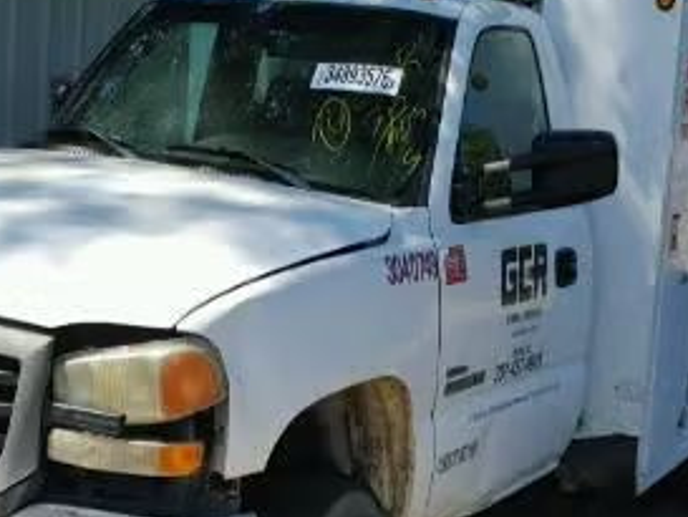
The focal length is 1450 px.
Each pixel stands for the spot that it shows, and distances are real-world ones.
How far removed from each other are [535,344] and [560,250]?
0.37 m

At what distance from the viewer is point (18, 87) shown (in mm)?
8152

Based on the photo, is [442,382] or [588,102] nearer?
[442,382]

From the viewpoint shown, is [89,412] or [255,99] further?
[255,99]

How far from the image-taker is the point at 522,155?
183 inches

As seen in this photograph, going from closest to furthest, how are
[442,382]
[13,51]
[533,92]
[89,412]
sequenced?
[89,412]
[442,382]
[533,92]
[13,51]

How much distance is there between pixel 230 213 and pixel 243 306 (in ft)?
1.86

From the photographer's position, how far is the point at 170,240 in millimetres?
3538

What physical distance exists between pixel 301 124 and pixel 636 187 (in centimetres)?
155

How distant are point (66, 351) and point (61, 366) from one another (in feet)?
0.14

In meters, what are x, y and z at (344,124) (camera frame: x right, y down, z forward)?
(0.00, -0.41, 4.52)

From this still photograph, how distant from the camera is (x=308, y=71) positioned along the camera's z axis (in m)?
4.69

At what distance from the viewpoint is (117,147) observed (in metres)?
4.72

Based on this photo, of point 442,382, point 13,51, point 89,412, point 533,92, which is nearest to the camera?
point 89,412

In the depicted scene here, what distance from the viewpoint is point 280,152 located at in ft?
14.7

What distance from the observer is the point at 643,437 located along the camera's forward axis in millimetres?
5549

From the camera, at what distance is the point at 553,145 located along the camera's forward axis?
456 cm

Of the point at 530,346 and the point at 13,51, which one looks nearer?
the point at 530,346

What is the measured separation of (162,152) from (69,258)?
1.27 m

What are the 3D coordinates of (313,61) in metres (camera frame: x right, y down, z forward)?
(-0.10, -0.63, 4.71)

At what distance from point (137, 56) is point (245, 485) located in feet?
6.62

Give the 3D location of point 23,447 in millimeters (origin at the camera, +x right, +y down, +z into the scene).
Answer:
(-717, 424, 3189)

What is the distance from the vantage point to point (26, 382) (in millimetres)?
3183
